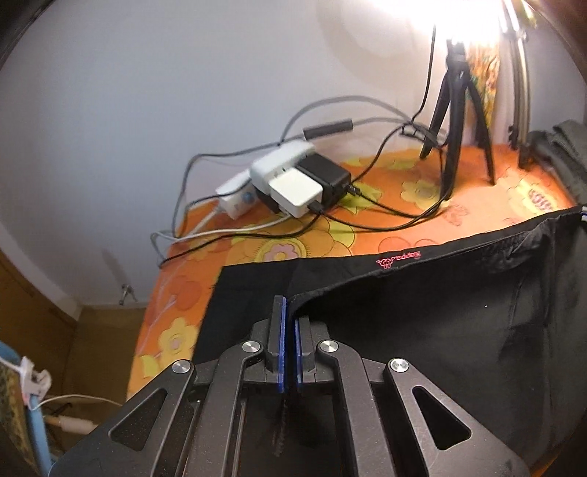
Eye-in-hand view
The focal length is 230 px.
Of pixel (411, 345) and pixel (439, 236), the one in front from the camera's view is pixel (411, 345).
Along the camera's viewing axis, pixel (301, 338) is 8.6 centimeters out.
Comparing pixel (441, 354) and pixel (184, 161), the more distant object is pixel (184, 161).
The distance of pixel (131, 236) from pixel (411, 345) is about 60.3 centimeters.
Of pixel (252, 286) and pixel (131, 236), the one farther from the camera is pixel (131, 236).
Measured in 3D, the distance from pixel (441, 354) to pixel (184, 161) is 42.5 centimeters.
